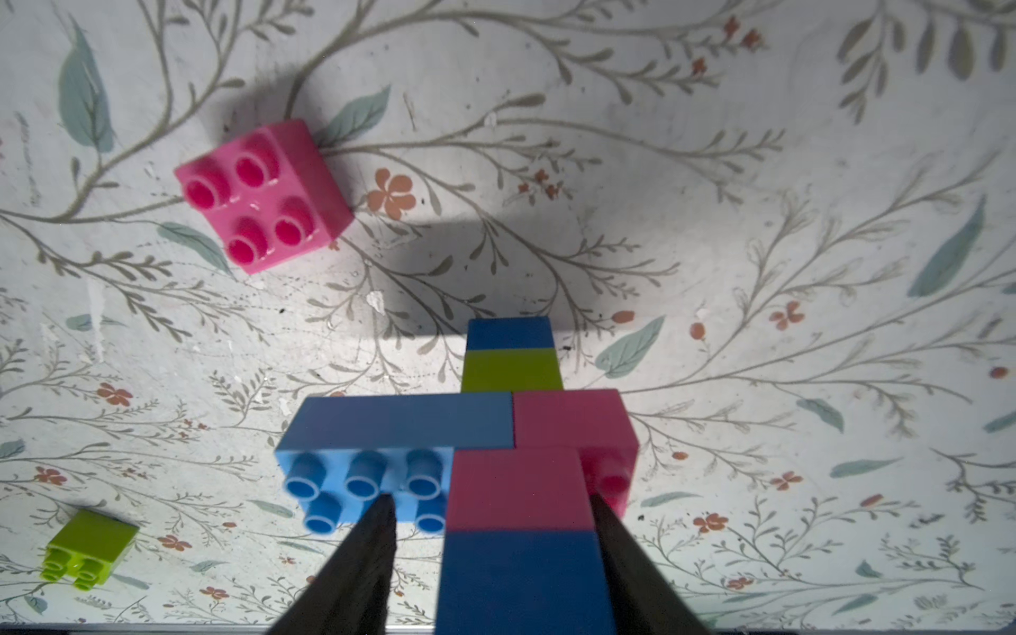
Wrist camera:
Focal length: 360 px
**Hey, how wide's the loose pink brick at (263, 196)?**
3.6 centimeters

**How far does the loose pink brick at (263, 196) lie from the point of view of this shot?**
9.9 centimeters

